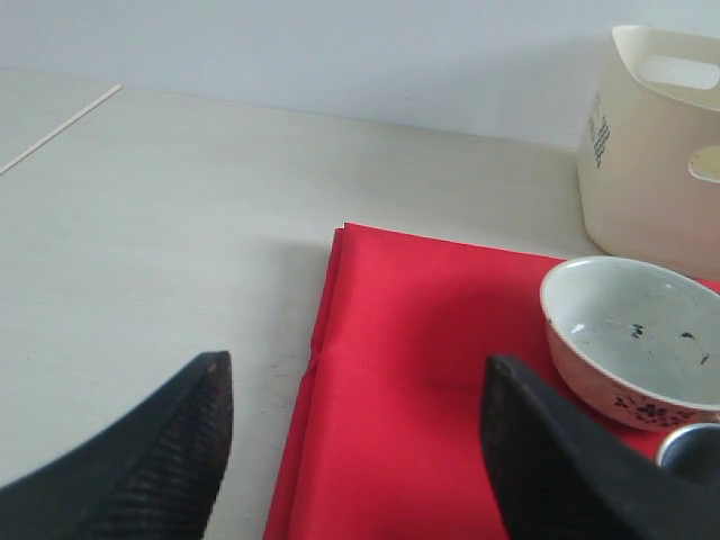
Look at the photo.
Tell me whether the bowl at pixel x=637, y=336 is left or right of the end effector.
right

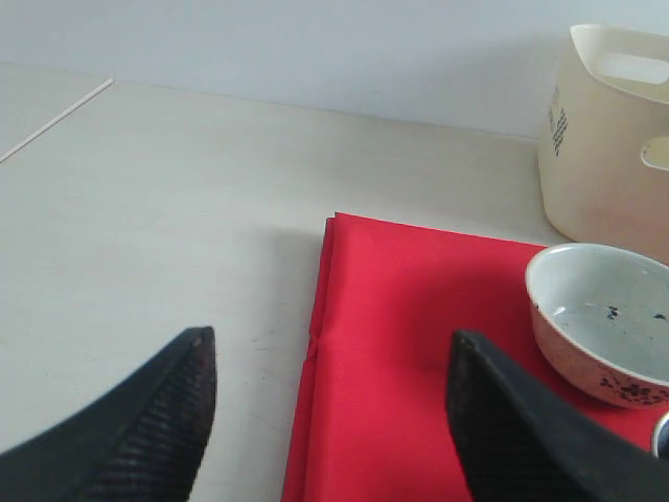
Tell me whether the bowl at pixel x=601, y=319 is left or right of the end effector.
right

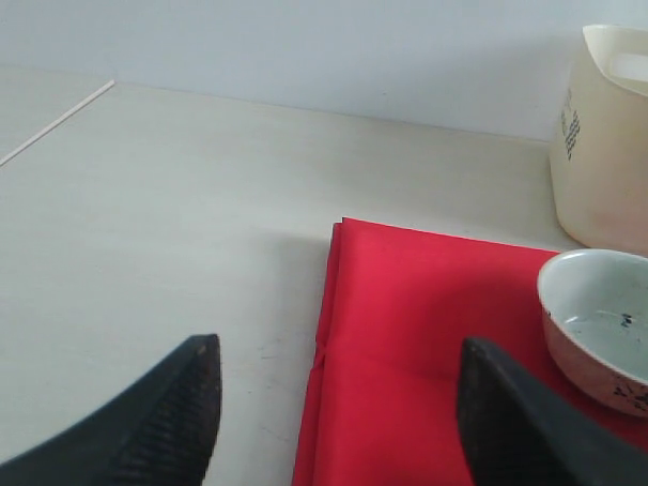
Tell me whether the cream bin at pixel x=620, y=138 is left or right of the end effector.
right

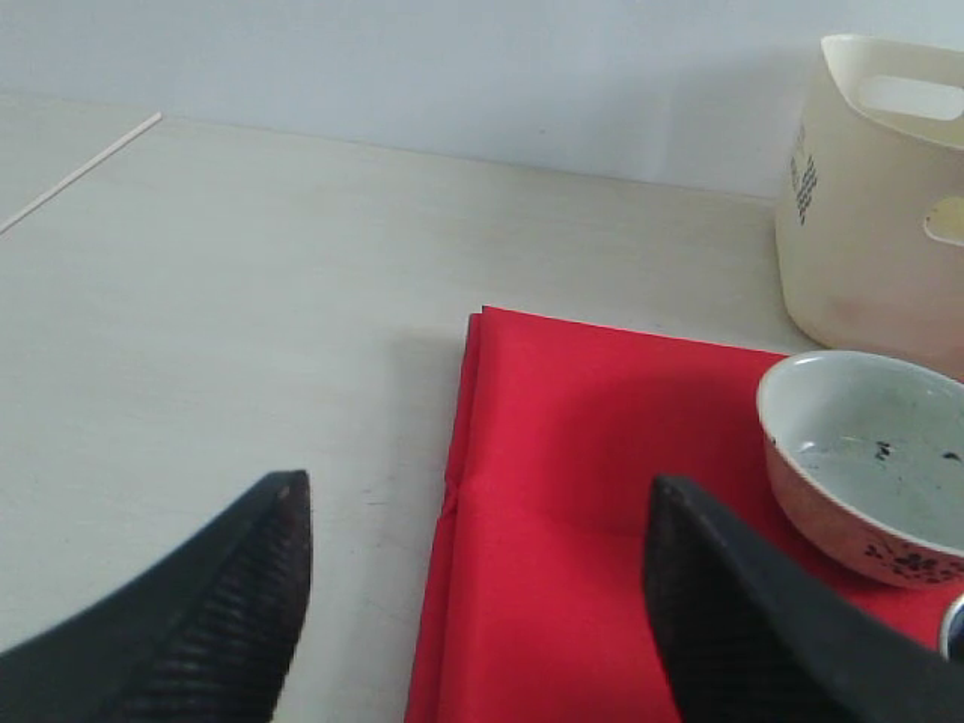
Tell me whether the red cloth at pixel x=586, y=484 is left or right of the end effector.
right

